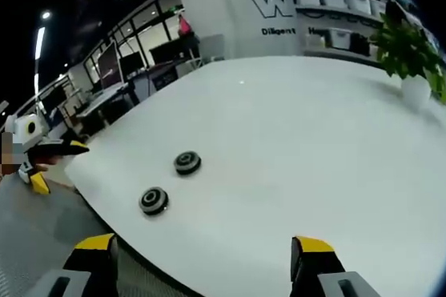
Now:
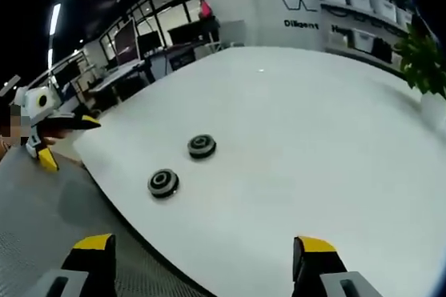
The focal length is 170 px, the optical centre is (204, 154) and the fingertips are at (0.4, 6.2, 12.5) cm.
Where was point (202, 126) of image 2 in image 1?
[187, 143]
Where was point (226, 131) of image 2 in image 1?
[209, 146]
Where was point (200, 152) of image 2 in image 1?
[186, 168]
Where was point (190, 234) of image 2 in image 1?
[183, 247]
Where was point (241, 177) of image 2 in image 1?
[227, 188]
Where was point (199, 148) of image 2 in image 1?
[185, 164]
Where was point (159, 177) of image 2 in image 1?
[149, 195]
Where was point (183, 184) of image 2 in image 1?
[172, 200]
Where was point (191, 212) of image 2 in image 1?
[182, 226]
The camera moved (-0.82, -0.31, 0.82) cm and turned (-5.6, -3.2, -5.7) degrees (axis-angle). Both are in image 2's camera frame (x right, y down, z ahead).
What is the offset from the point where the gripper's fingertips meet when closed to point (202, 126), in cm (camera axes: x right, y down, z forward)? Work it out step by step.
Match in image 1: (187, 143)
Lens distortion: small
Corrected for the turn = (187, 143) rotated by (5.6, 3.2, 5.7) degrees = (198, 125)
Disparity in x = 198 − 202 = -4 px, too small to triangulate
Depth ≈ 32.8 cm
Right of the camera = (x − centre x) × depth ÷ focal length = (202 − 204) × 32.8 ÷ 170 = -0.4 cm
Down from the camera = (y − centre y) × depth ÷ focal length = (126 − 154) × 32.8 ÷ 170 = -5.4 cm
From the fingertips = (right, down, depth) − fingertips = (-0.4, -5.4, 32.8) − (0.4, 6.2, 12.5) = (-0.8, -11.6, 20.3) cm
Between the fingers? no
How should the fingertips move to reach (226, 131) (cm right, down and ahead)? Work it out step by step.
Match in image 1: (209, 146)
Lens distortion: small
Corrected for the turn = (209, 146) rotated by (5.6, 3.2, 5.7) degrees = (220, 130)
Disparity in x = 220 − 226 = -6 px, too small to triangulate
Depth ≈ 30.0 cm
Right of the camera = (x − centre x) × depth ÷ focal length = (226 − 204) × 30.0 ÷ 170 = 3.9 cm
Down from the camera = (y − centre y) × depth ÷ focal length = (131 − 154) × 30.0 ÷ 170 = -4.1 cm
From the fingertips = (right, down, depth) − fingertips = (3.9, -4.1, 30.0) − (0.4, 6.2, 12.5) = (3.5, -10.3, 17.5) cm
Between the fingers? no
